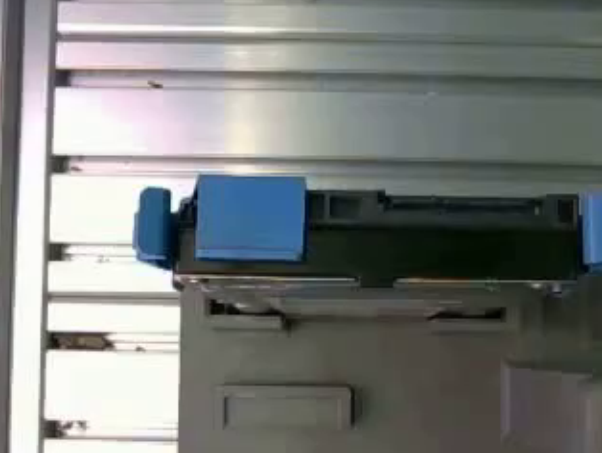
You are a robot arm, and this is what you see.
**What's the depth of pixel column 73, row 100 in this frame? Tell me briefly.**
Around 14.2 inches.

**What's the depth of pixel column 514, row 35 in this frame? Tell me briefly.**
13.9 inches.

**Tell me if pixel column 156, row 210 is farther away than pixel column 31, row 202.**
No.

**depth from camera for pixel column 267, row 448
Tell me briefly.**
12.7 inches, roughly.

